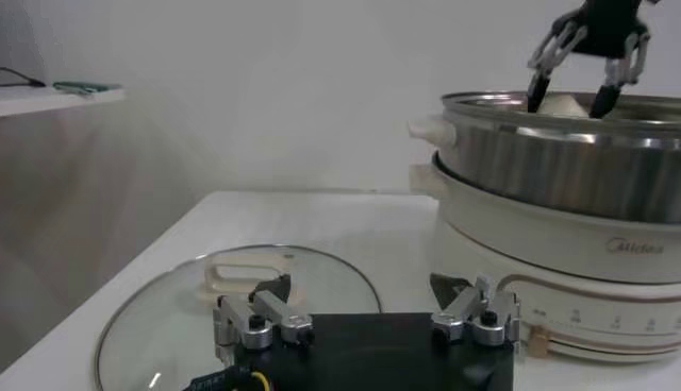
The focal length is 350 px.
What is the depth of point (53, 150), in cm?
73.2
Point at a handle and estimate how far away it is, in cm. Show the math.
Location: (431, 128)
Edges: (409, 131), (455, 131)
Apparent size = 455 - 409 = 46 px
Actual size: about 4.7 cm
Depth = focal length * actual size / apparent size = 350 * 4.7 / 46 = 35.8 cm
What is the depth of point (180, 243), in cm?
52.4
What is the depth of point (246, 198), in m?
0.696
